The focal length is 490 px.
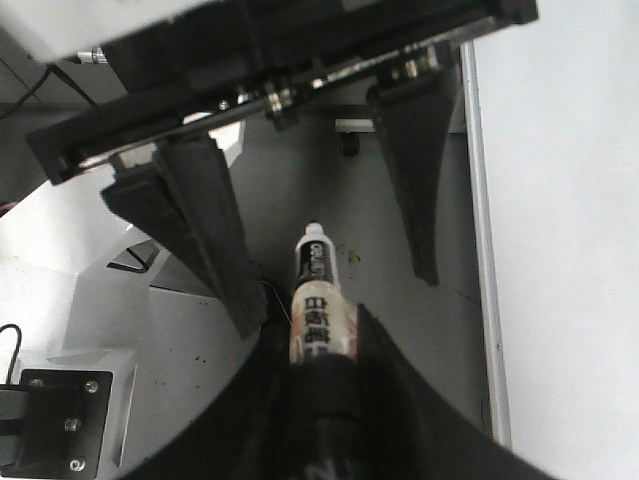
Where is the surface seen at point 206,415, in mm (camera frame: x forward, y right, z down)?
(76, -17, 29)

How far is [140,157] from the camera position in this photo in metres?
0.148

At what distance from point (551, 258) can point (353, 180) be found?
0.868m

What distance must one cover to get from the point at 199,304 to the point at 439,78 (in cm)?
63.2

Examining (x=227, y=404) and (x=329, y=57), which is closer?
(x=227, y=404)

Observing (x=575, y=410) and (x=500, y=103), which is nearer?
(x=575, y=410)

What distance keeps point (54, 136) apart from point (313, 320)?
3.48 inches

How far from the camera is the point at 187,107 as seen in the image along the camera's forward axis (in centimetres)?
13.3

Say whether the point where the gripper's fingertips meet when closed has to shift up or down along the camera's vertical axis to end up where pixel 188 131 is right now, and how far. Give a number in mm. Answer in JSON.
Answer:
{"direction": "up", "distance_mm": 59}

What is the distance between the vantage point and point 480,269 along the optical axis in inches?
19.12

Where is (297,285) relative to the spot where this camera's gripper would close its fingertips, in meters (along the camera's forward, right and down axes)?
(0.027, -0.009, -0.015)

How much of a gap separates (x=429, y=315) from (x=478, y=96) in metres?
0.711

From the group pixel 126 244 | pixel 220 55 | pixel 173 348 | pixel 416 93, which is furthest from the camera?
pixel 173 348

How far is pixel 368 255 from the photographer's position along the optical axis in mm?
1205

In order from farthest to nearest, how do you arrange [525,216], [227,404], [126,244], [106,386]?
[126,244] > [525,216] > [106,386] > [227,404]

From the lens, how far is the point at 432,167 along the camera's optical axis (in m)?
0.168

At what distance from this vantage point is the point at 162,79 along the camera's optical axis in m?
0.126

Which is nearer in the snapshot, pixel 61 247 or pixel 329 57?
pixel 329 57

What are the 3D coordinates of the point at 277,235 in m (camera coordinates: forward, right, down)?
(1.238, -0.099, 0.018)

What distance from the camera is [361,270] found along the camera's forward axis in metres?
1.194

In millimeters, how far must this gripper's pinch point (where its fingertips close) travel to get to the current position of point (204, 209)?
65

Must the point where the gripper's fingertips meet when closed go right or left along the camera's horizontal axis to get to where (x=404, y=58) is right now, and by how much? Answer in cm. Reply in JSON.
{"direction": "right", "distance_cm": 2.2}

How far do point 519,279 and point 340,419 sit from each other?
411 mm

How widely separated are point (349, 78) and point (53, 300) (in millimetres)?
436

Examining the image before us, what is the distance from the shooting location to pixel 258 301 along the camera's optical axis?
18.3cm

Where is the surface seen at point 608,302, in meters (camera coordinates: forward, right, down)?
(0.373, 0.220, 0.056)

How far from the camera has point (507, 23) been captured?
13.3 cm
